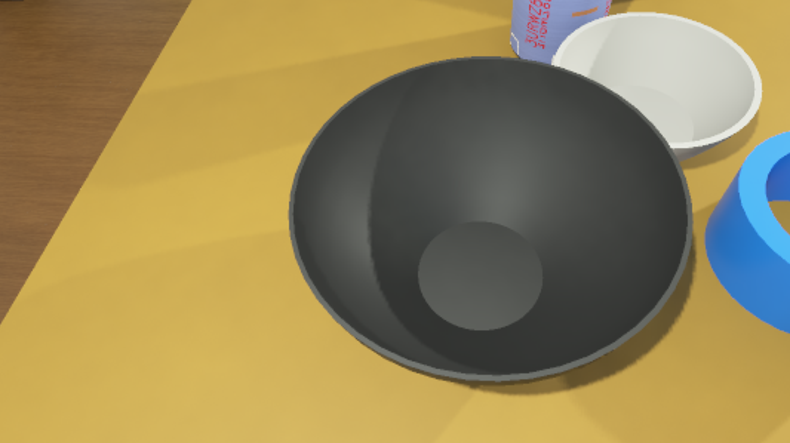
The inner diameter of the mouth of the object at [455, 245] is 0.171 m.
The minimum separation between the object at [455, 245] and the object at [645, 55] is 0.018 m.
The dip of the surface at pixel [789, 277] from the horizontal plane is 90°.
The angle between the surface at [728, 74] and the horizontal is 66°.
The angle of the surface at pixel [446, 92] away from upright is 20°.
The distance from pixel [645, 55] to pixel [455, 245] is 0.189 m.
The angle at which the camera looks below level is 55°.
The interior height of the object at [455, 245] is 0.079 m.
